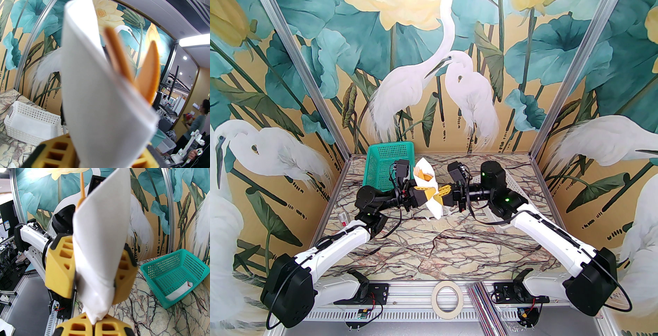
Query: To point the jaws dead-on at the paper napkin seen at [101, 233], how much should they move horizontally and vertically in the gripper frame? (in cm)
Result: 0.1 cm to the right, then 6.9 cm up.
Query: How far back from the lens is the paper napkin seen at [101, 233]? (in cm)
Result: About 5.2 cm.
